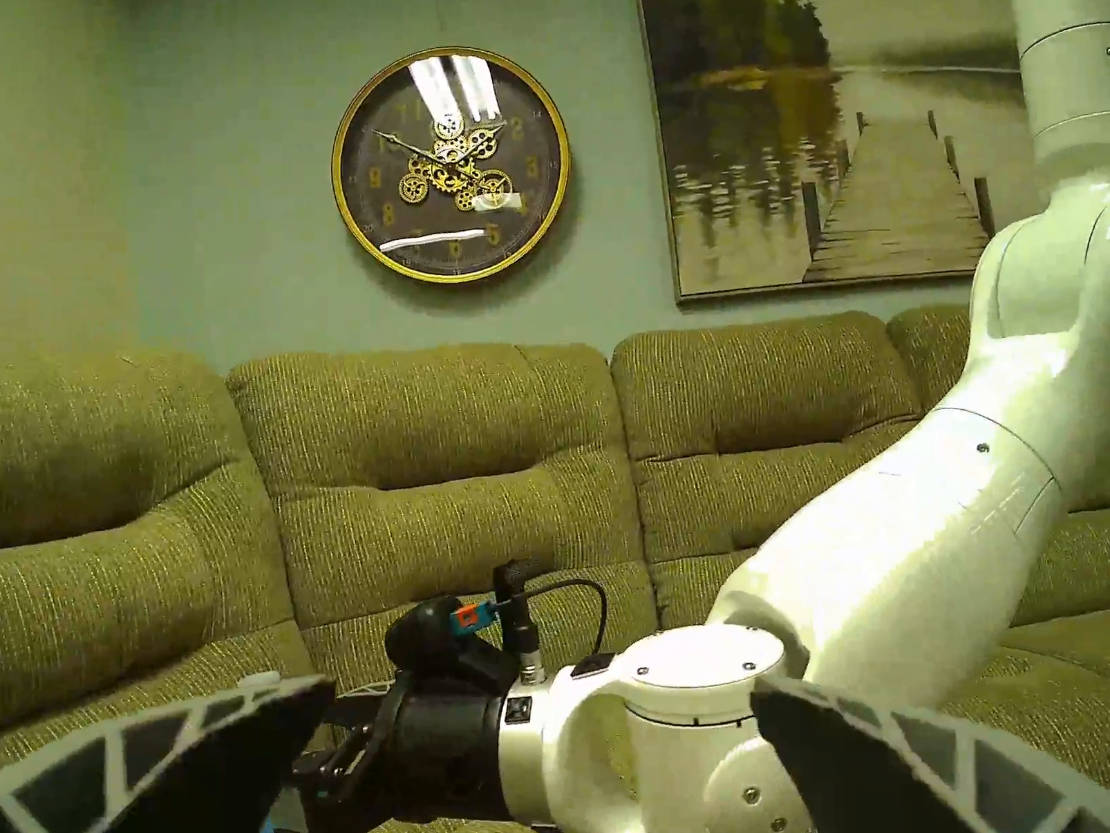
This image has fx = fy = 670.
Measured across, the gold-rimmed clock at [452, 157] comes to 0.59 m.
Relative to the camera, the gold-rimmed clock at [452, 157] sits at a depth of 1.63 m.
